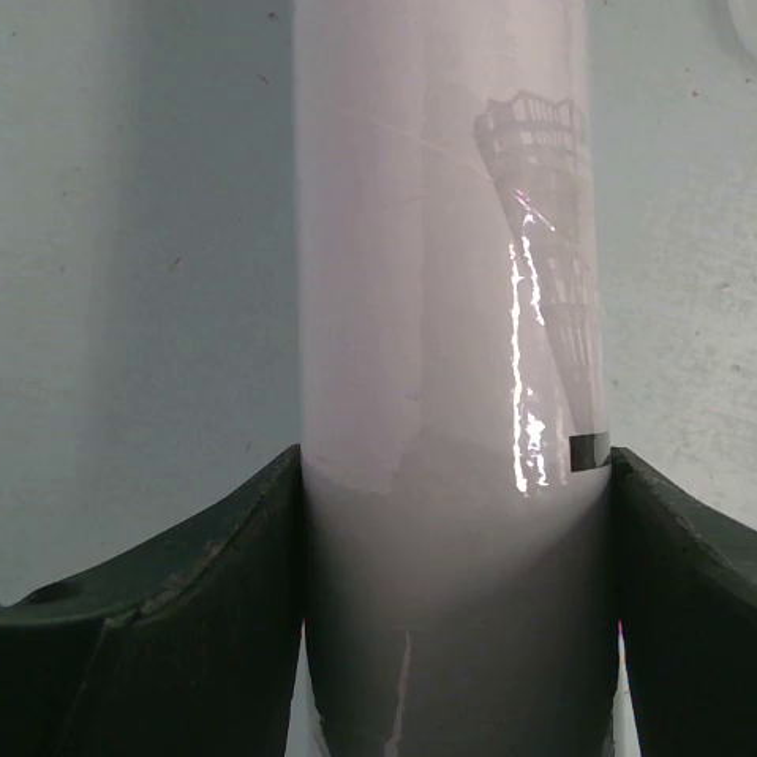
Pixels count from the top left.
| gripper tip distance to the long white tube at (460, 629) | 1.9 inches |
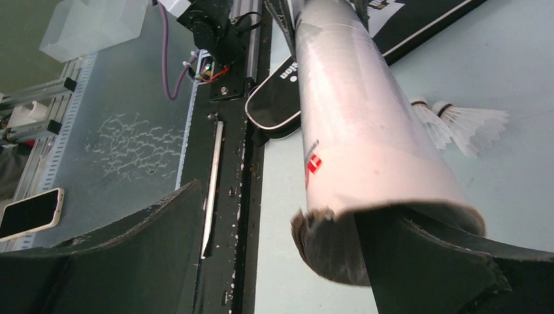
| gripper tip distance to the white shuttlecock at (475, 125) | 11.1 inches |
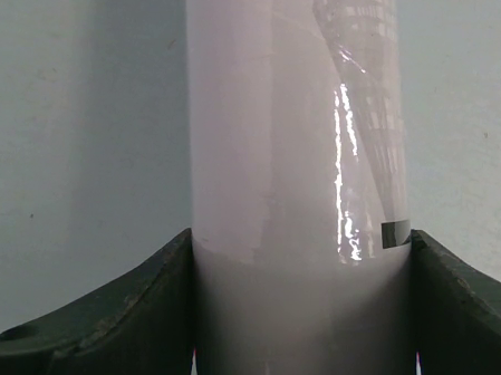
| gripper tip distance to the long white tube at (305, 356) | 1.9 inches |
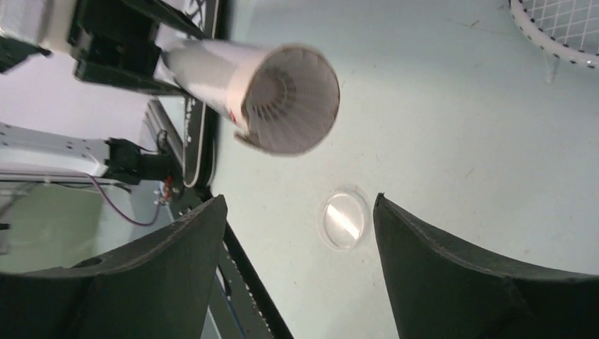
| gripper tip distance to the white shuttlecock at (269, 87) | 3.6 inches |
